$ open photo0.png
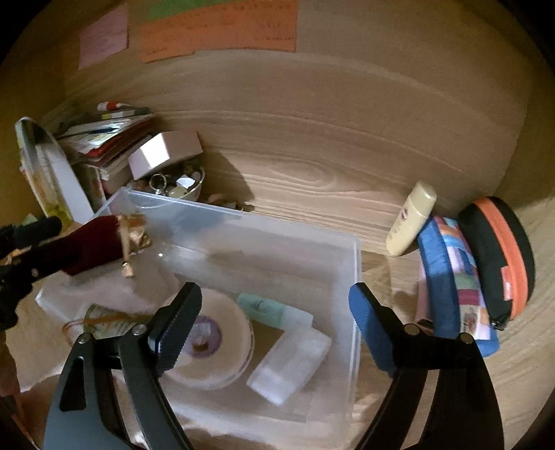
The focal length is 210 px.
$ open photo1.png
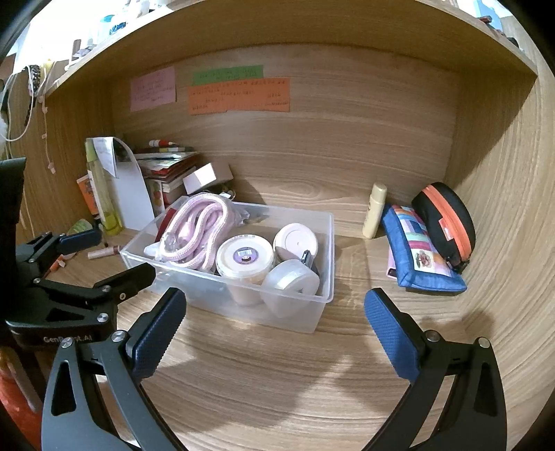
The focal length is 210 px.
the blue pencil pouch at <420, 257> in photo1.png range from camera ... 24 cm
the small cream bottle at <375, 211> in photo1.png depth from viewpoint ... 34 cm
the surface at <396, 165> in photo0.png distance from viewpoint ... 22 cm
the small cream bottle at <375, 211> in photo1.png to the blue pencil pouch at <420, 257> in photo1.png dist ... 12 cm
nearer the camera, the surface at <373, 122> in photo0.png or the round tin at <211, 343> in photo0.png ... the round tin at <211, 343> in photo0.png
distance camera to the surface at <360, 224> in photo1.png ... 41 cm
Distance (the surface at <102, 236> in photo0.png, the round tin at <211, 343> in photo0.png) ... 11 cm
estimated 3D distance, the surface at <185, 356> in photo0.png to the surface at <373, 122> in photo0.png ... 27 cm
